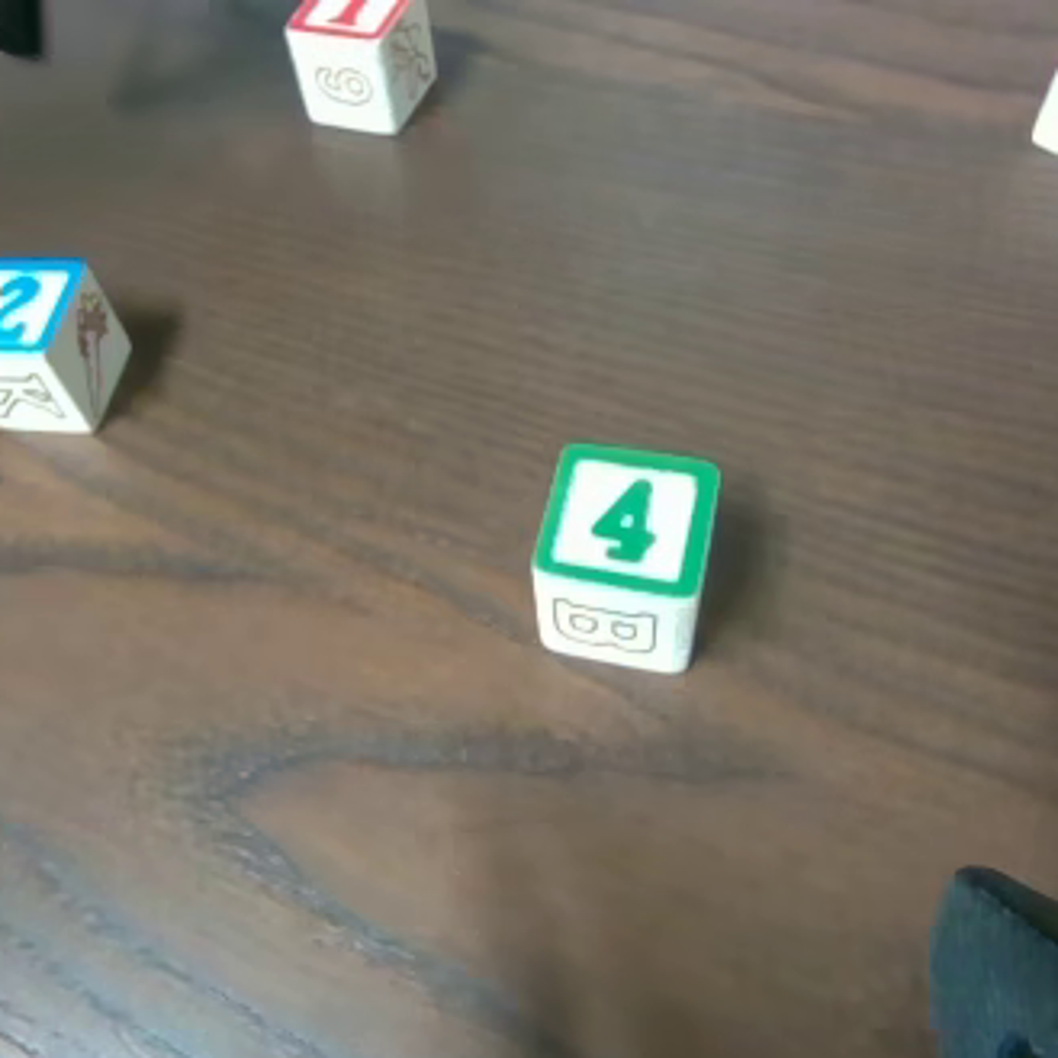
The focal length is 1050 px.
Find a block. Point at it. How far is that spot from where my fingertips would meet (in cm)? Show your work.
Where the fingertips would meet: at (403, 957), depth ~ 9.5 cm
Block: at (619, 574), depth ~ 18.3 cm
Ahead = object depth - fingertip depth = 18.3 - 9.5 = 8.8 cm
Right of the fingertips ~ 3.8 cm
Down from the fingertips ~ -3.5 cm
Straight-line distance = sqrt(ahead**2 + right**2 + down**2) = sqrt(8.8**2 + 3.8**2 + (-3.5)**2) = 10.2 cm
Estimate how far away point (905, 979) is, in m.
0.170
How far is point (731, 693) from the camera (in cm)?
20.0
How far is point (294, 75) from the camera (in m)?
0.322
